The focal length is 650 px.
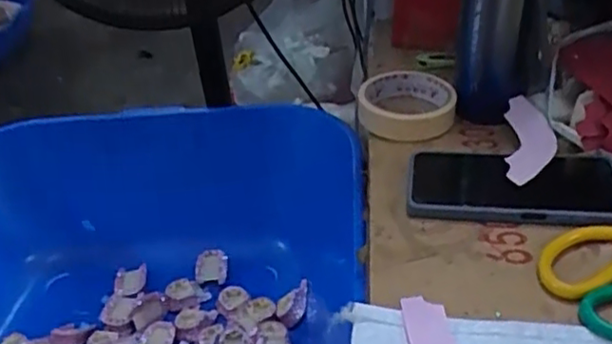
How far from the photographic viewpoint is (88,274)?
87.1 centimetres

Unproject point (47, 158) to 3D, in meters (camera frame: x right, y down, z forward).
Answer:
(-0.331, -0.018, 0.841)

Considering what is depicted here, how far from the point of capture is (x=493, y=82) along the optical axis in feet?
1.96

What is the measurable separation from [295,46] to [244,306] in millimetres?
842

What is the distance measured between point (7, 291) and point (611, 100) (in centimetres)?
76.6

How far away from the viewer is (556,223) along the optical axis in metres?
0.49

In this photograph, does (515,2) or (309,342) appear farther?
(309,342)

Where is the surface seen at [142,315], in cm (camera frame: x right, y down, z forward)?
(-18.6, 16.2, 74.4)

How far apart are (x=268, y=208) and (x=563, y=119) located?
500mm

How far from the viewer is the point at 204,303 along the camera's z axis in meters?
0.78

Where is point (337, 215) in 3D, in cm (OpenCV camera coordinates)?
(4.9, 6.7, 101.2)

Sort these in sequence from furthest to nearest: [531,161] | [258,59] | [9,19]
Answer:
[9,19] → [258,59] → [531,161]

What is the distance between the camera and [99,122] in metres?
0.83

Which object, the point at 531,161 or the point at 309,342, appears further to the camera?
the point at 309,342

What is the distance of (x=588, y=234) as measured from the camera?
0.47 metres

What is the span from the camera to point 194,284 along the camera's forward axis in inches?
31.31

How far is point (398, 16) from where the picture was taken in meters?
0.76

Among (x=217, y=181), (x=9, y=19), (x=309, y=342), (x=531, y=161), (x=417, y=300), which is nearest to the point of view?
(x=417, y=300)

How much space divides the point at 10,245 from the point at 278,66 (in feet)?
2.08

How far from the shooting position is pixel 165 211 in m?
0.98

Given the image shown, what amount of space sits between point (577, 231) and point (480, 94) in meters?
0.18

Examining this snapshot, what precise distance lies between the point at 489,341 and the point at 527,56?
0.28m
